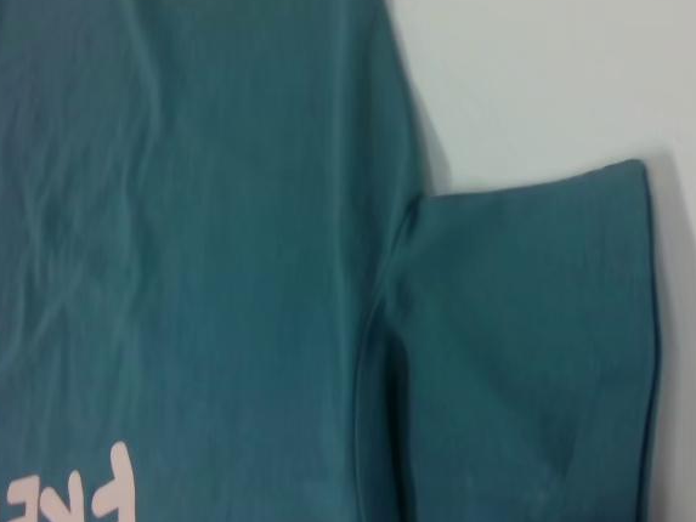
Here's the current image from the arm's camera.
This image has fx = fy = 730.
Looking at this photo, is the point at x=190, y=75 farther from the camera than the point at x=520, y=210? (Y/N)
Y
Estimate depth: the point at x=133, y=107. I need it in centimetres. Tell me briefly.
Close to 42.6cm.
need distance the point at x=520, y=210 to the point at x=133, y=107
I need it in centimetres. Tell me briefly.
Approximately 26.6cm.
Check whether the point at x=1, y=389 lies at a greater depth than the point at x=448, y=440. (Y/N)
Y
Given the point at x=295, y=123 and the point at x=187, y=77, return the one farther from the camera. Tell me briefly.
The point at x=187, y=77 is the farther one.
